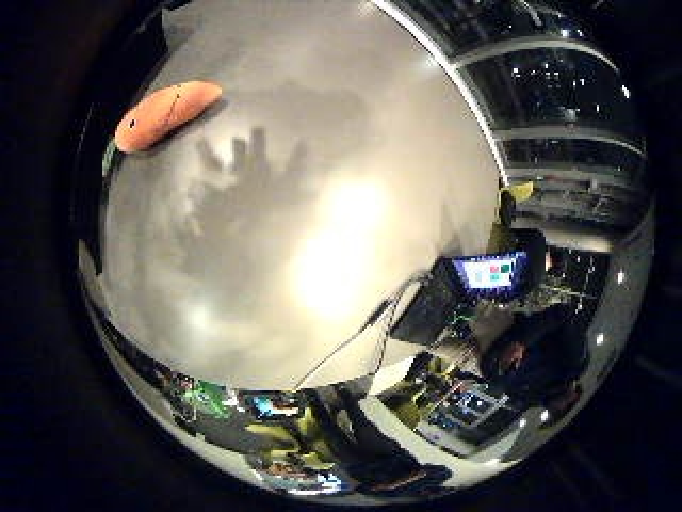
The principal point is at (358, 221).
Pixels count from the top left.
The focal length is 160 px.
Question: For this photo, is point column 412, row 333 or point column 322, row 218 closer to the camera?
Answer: Looks like point column 322, row 218.

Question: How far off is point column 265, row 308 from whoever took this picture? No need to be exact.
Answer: It's roughly 19 cm from the lens.

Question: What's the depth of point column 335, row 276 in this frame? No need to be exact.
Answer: Point column 335, row 276 sits about 25 cm away.

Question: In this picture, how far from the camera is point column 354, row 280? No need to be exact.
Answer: I'd estimate 27 cm.

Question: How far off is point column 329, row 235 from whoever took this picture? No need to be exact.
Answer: Approximately 24 cm.

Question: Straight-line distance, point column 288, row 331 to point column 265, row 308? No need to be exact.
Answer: Roughly 6 cm in a straight line.

